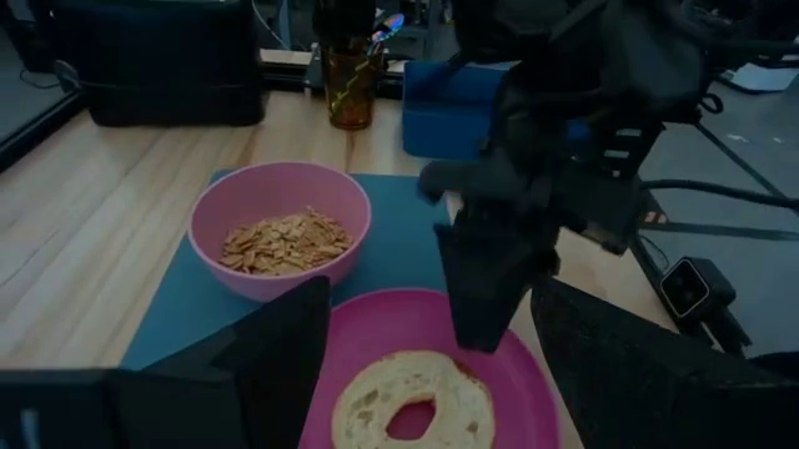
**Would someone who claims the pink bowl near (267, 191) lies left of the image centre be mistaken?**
No

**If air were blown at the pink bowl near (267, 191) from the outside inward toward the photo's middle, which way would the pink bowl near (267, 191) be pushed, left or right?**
Right

